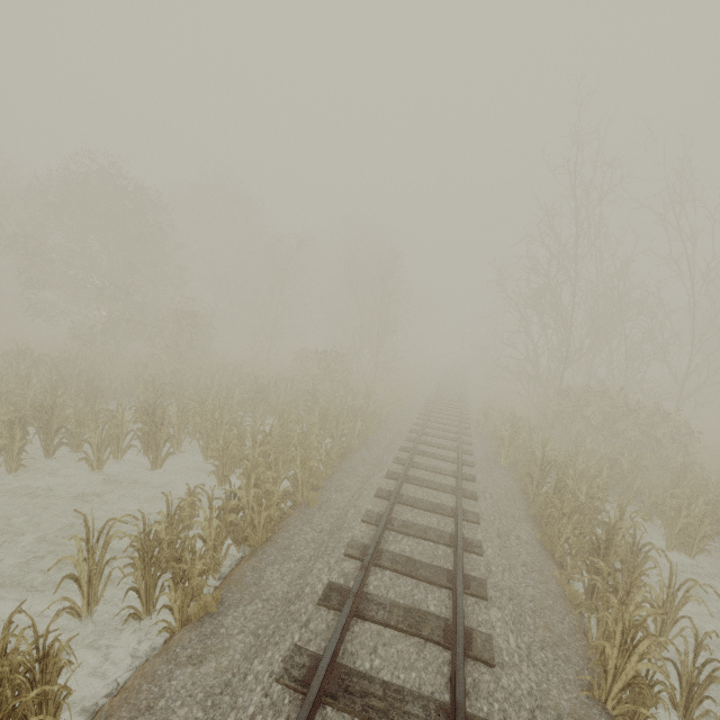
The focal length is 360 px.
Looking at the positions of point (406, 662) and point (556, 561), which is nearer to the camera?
point (406, 662)

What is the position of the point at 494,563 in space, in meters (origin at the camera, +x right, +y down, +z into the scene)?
(2.58, 3.89, 6.90)

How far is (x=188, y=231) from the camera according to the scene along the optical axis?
33969mm

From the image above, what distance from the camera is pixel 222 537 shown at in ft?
21.6

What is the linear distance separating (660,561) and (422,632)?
8.14m

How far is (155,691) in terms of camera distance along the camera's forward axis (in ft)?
13.2

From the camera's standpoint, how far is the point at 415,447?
40.6ft

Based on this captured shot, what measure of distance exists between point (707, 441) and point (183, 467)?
95.9 feet

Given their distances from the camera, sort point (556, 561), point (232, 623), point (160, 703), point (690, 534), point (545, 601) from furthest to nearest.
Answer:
point (690, 534) → point (556, 561) → point (545, 601) → point (232, 623) → point (160, 703)

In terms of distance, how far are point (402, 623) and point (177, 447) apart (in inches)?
361

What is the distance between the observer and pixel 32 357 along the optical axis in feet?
47.0

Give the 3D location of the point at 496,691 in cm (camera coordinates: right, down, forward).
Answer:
(166, 402, 437)

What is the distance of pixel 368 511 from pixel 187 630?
4029mm

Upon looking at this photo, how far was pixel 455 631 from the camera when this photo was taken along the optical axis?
16.6 ft

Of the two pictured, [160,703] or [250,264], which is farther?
[250,264]

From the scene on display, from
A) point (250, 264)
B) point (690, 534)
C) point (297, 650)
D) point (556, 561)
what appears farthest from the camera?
point (250, 264)

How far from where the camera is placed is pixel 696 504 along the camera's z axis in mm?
10016

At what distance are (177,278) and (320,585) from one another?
84.0 feet

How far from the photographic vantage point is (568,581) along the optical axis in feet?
25.4

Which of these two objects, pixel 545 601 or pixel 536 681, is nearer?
pixel 536 681

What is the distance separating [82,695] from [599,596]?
8.56 meters

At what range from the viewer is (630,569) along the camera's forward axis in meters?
7.29

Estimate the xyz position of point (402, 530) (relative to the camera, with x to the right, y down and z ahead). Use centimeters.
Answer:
(87, 352, 744)
